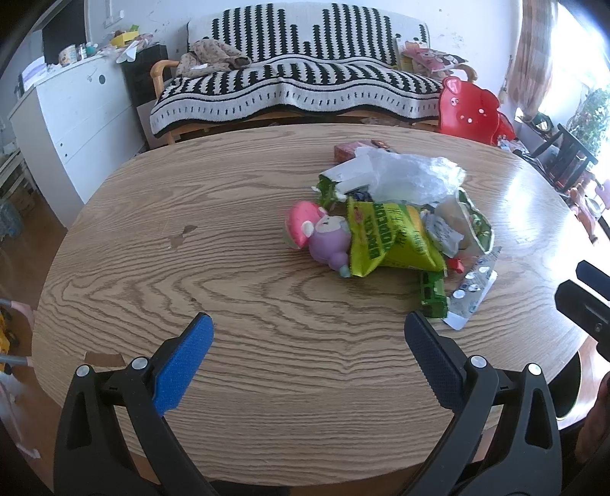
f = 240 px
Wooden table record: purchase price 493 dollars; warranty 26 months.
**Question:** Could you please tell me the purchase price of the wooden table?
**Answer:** The purchase price of the wooden table is 493 dollars.

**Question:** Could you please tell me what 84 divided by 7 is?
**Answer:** It is 12.

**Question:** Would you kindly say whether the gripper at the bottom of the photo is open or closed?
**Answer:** The gripper is open.

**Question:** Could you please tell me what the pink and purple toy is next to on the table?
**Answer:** The pink and purple toy is next to a yellow-green snack bag.

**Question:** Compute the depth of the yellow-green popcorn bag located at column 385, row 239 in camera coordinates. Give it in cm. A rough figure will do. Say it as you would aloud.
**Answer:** eighteen centimetres

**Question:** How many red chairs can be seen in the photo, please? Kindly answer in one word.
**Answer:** One

